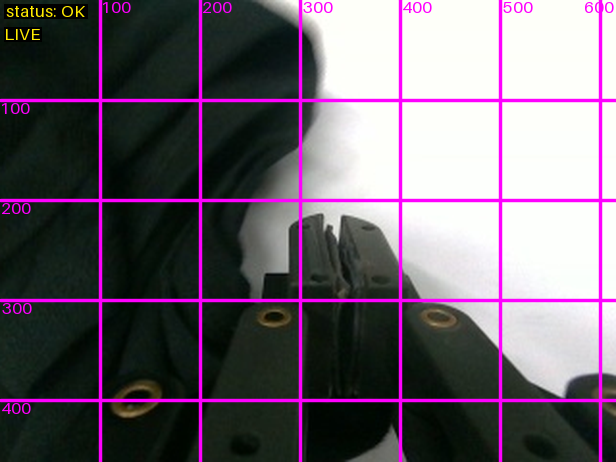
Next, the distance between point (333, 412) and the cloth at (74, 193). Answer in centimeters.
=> The vector from point (333, 412) to the cloth at (74, 193) has a length of 8.2cm.
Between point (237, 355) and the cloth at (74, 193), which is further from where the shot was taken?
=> Between the cloth at (74, 193) and point (237, 355), the more distant from the lens is the cloth at (74, 193).
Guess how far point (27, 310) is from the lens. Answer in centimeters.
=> Point (27, 310) lies at roughly 9.9cm from the camera.
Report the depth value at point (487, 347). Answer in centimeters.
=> The distance from the camera to point (487, 347) comes out to 6.4cm.
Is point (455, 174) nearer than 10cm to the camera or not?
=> No
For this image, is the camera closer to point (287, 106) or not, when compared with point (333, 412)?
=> No
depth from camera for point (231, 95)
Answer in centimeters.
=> Point (231, 95) sits 11.8cm from the camera.
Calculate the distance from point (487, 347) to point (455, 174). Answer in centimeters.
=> Point (455, 174) lies at a distance from point (487, 347) of about 9.6cm.
